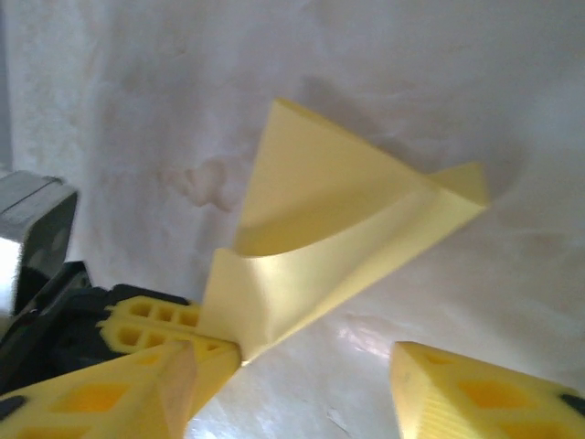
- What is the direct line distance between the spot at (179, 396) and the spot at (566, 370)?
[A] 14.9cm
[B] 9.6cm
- [B] 9.6cm
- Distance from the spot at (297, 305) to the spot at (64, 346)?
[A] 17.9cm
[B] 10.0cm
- [B] 10.0cm
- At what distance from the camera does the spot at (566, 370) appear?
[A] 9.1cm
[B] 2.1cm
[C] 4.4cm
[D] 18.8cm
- [A] 9.1cm
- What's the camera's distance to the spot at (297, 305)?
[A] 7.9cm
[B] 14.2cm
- [B] 14.2cm
